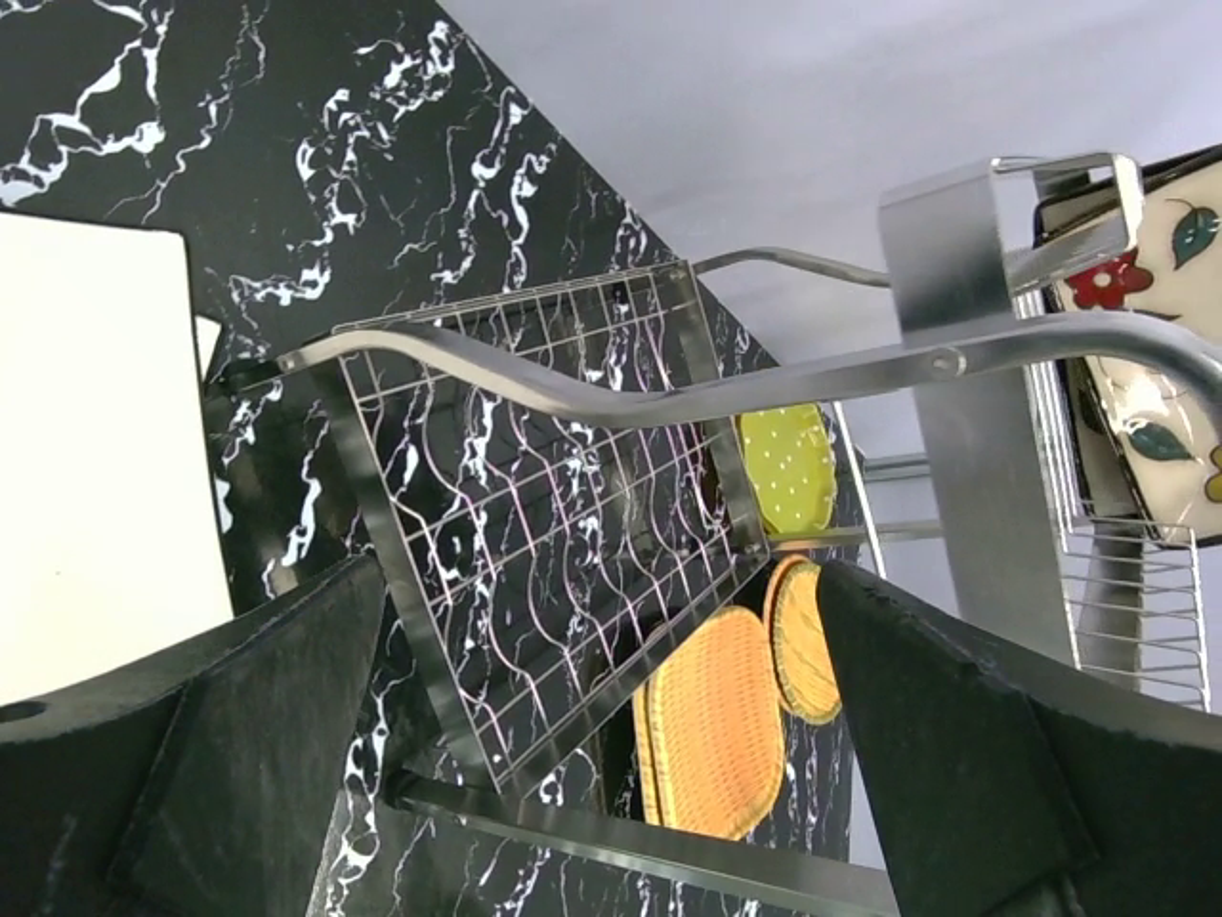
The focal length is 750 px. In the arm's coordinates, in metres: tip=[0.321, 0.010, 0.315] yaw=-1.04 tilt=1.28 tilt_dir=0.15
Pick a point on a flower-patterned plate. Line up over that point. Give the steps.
Flower-patterned plate: pixel (1135, 419)
Spot straight below the gripper: (105, 595)
Offset right in the picture ≈ 0.408 m
Offset up in the picture ≈ 0.113 m
Picture right, in the arm's axes = (cos(yaw), sin(yaw)) = (cos(-1.04), sin(-1.04)) = (0.506, -0.862)
Picture up, in the arm's axes = (-sin(yaw), cos(yaw)) = (0.862, 0.506)
Move = offset right × picture right + offset up × picture up = 0.408 × (0.506, -0.862) + 0.113 × (0.862, 0.506) = (0.304, -0.295) m
Goal = tip + move = (0.321, 0.010) + (0.304, -0.295) = (0.625, -0.285) m
Distance to move = √(0.304² + (-0.295)²) = 0.424 m
Already lined up (within 0.02 m)? 0.424 ≥ 0.02, so no
